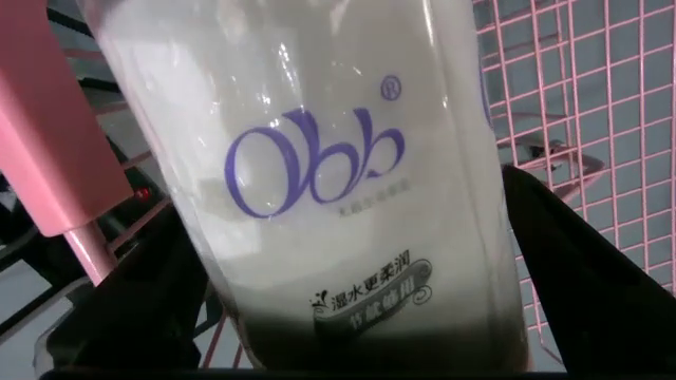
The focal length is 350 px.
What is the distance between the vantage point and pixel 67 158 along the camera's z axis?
0.103 metres

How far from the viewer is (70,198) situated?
102mm

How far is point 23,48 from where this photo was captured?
0.098 m

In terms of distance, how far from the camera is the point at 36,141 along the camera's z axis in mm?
96

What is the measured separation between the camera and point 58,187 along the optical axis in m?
0.100

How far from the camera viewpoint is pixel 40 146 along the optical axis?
9.7 centimetres
